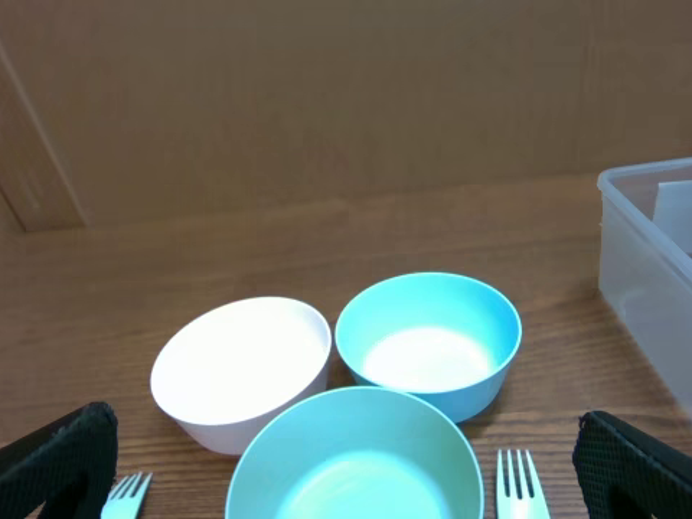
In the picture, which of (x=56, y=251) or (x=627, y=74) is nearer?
(x=627, y=74)

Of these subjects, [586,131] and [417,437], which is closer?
[417,437]

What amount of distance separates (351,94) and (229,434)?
40.9 cm

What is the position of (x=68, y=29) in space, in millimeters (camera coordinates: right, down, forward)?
(-311, -258, 523)

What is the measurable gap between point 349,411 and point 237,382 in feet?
0.391

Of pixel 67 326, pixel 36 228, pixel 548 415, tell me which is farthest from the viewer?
pixel 36 228

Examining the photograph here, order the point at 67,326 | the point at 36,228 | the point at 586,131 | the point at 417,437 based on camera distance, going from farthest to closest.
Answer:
the point at 36,228 → the point at 586,131 → the point at 67,326 → the point at 417,437

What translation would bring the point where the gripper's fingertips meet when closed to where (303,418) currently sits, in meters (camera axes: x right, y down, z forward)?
(-0.024, 0.055, 0.165)

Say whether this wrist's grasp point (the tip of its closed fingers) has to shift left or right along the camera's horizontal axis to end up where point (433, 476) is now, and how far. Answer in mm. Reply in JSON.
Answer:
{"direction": "right", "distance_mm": 47}

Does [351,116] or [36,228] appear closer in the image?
[351,116]

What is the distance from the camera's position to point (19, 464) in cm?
6.8

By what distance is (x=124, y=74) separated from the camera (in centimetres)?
54.6

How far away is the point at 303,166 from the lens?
1.950 ft

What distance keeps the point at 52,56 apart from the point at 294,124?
288mm

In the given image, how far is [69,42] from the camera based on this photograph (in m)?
0.530

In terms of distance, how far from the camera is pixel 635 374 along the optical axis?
0.304 m

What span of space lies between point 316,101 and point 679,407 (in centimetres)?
45.4

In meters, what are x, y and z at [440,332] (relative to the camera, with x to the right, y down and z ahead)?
(0.074, 0.057, 0.365)

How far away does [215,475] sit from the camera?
11.27 inches

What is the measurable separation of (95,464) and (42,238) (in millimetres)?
683

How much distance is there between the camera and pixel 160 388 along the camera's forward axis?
12.06 inches

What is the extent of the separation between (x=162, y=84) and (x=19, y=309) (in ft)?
0.969

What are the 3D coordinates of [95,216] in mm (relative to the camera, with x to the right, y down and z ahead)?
(-347, -59, 649)

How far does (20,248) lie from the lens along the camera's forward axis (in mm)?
636

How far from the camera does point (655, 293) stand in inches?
11.63

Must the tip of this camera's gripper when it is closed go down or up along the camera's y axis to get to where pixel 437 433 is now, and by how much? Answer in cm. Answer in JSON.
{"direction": "down", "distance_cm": 5.7}

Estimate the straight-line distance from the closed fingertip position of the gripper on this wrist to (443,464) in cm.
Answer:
17.4
